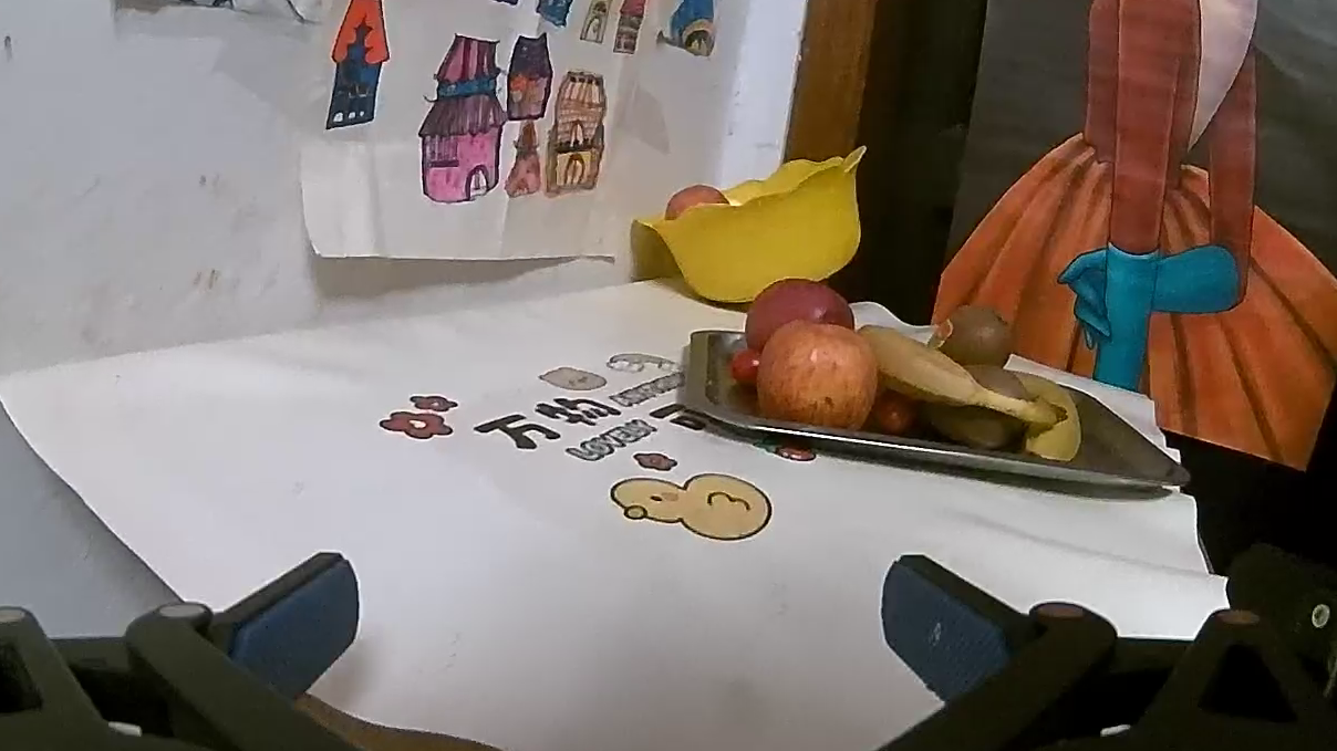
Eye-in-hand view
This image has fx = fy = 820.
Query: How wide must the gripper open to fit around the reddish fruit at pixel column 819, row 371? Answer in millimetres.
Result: 63 mm
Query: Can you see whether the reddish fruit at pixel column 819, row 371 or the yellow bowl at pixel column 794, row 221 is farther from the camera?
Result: the yellow bowl
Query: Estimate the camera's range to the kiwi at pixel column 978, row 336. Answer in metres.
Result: 0.481 m
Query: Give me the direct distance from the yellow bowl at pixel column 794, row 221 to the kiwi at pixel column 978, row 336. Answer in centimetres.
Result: 23.1 cm
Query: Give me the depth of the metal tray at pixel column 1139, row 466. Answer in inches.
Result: 16.9 in
